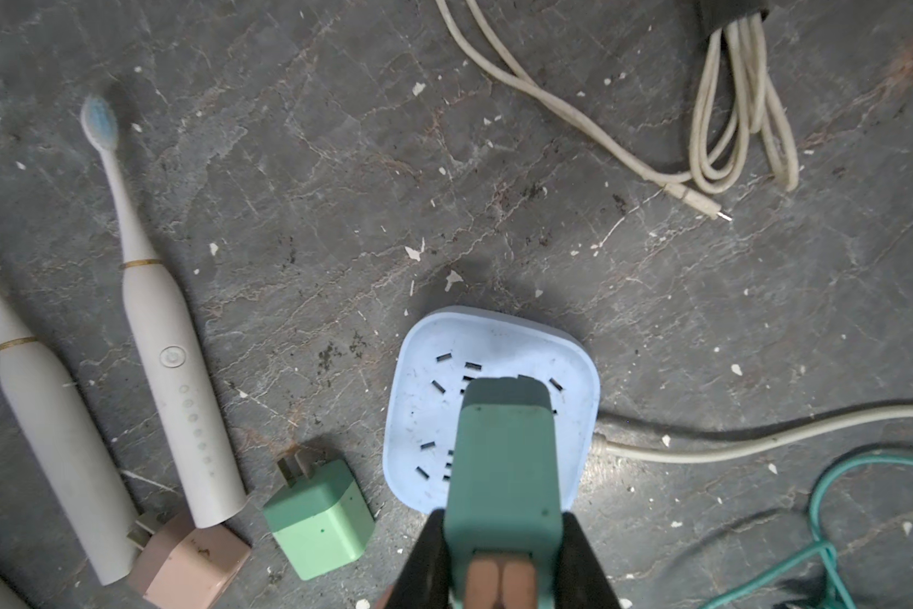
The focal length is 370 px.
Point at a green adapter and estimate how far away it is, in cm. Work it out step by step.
Position in the image: (319, 517)
Edges: (290, 456), (341, 566)
Span in the image = √((341 − 290)² + (566 − 456)²) = 121 px
True span ≈ 6.4 cm
Distance = focal length × true span / span in the image = 370 × 6.4 / 121 = 19.6 cm
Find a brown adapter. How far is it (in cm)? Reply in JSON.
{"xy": [191, 560], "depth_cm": 19.9}
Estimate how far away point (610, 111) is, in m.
0.18
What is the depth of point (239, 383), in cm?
20.9
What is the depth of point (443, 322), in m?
0.17
